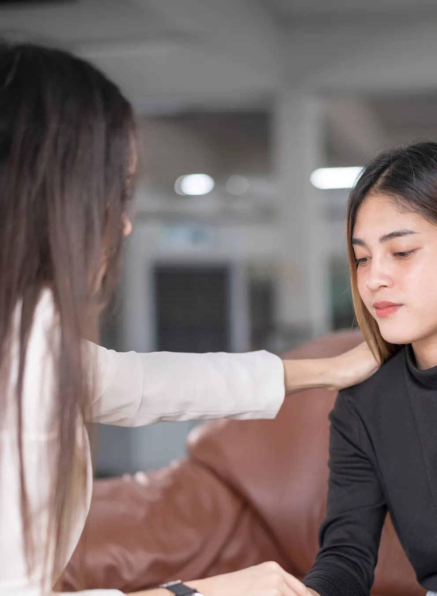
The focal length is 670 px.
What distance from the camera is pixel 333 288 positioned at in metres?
8.52

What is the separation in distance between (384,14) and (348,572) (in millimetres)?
4632

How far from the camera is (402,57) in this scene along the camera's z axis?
4.97 m

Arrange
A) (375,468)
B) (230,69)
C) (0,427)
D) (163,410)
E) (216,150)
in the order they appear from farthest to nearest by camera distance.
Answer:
(216,150), (230,69), (375,468), (163,410), (0,427)

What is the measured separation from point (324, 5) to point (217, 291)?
447 centimetres

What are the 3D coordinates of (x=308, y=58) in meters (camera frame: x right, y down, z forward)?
(0.70, -1.85, 5.17)

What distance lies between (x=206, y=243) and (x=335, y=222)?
1779mm

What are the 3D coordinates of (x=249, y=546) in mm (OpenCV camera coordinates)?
(78, 634, 1709)

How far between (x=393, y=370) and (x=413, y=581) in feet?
2.07

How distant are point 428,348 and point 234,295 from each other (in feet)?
24.8

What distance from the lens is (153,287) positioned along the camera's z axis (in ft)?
27.4

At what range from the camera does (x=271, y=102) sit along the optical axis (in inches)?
215

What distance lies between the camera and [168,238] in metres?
8.48

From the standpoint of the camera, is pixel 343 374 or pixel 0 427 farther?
pixel 343 374

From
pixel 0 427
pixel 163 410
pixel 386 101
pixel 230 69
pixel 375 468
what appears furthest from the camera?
pixel 386 101

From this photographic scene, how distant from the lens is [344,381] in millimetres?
1141

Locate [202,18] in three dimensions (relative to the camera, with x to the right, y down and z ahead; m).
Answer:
(-0.10, -1.71, 4.08)

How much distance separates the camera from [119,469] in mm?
5414

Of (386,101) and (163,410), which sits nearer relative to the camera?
(163,410)

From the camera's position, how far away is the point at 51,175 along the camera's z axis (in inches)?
28.2

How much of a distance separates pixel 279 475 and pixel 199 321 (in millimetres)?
6746

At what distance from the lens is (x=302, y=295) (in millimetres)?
5434

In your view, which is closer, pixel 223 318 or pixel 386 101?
pixel 386 101
